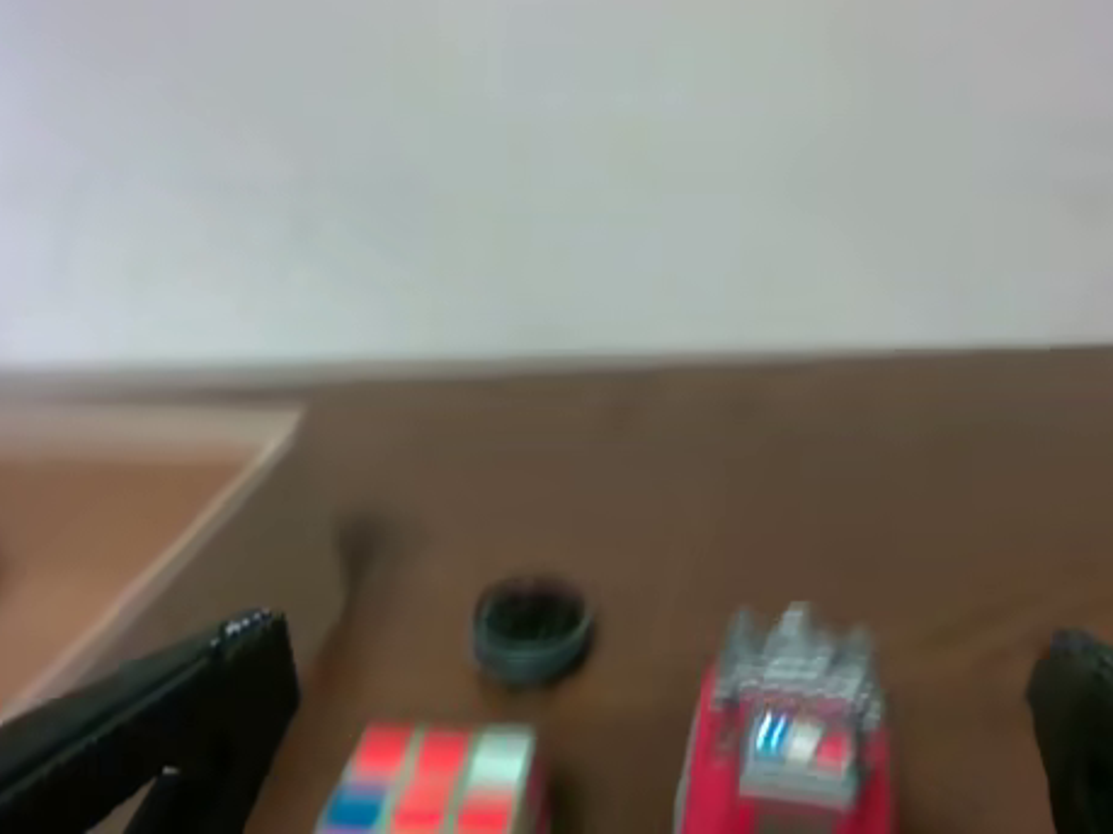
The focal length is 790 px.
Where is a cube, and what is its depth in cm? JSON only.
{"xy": [432, 781], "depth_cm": 22.9}
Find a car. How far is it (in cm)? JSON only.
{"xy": [786, 726], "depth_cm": 21.7}
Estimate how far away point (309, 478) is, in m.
0.346
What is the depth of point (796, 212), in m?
0.597
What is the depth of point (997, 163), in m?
0.591
